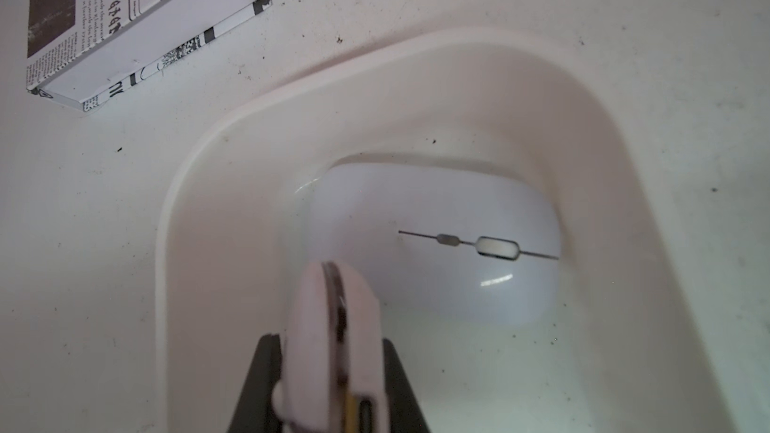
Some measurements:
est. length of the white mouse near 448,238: 4.2 inches
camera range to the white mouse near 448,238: 4.9 inches
